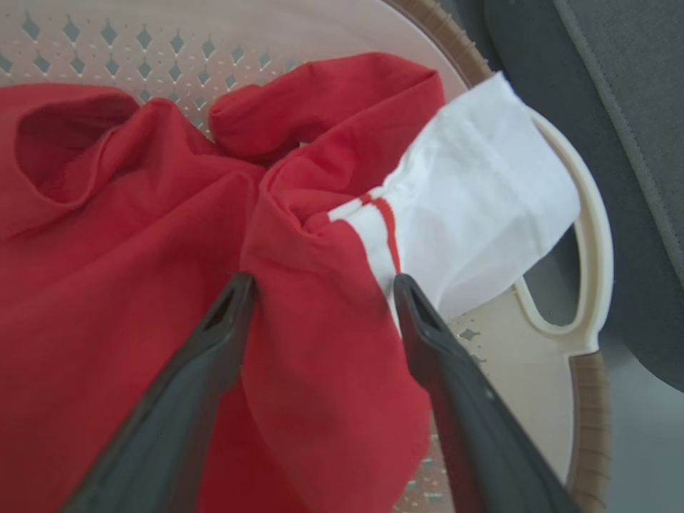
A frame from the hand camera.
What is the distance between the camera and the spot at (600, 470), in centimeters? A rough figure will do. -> Its depth is about 11 centimeters.
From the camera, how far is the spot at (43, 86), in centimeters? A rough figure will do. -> That's 12 centimeters.
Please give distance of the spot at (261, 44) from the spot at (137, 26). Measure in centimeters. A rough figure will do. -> The distance is about 5 centimeters.
